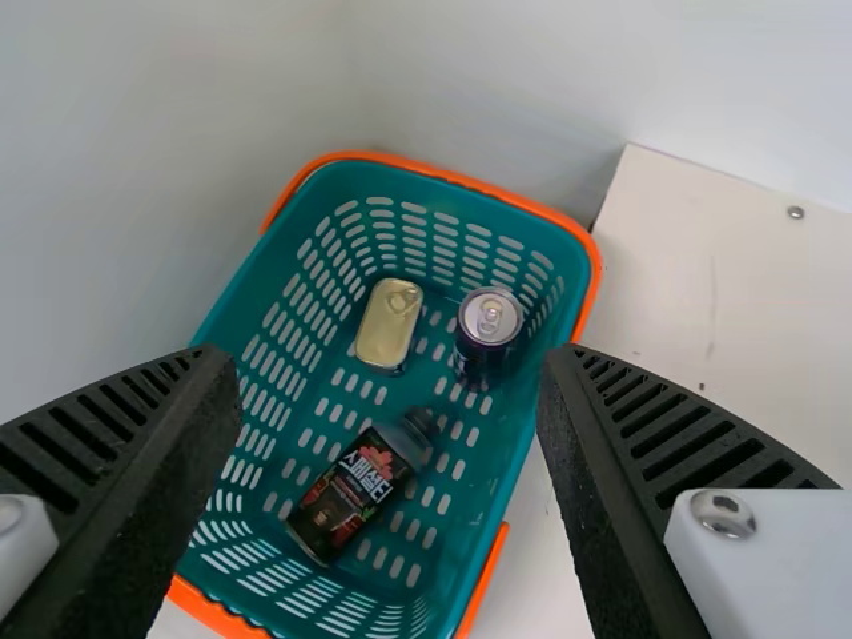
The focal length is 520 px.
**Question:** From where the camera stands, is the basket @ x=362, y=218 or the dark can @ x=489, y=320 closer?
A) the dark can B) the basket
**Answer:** A)

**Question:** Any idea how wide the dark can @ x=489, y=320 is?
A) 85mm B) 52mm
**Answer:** B)

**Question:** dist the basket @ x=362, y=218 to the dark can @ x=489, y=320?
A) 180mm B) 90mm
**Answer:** A)

